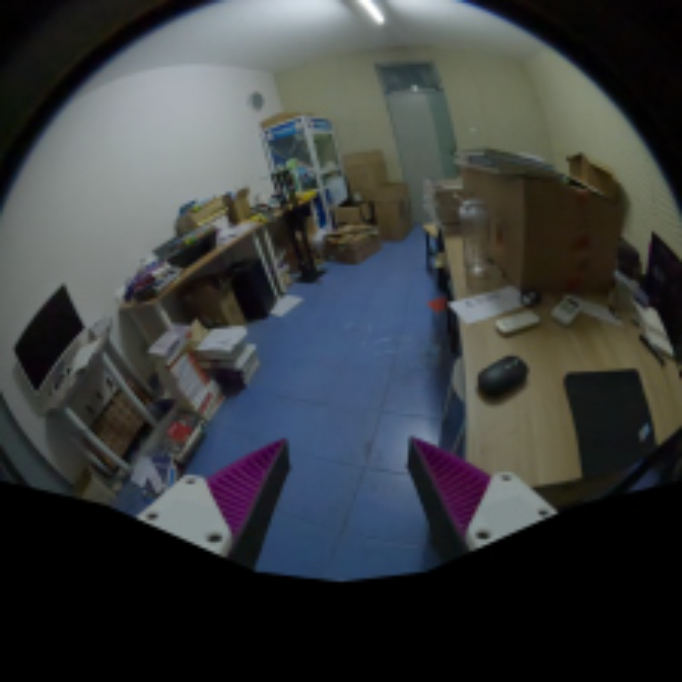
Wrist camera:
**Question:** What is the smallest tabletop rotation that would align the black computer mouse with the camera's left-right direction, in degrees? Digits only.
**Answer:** 17

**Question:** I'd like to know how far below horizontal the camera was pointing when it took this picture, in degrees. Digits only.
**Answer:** 37

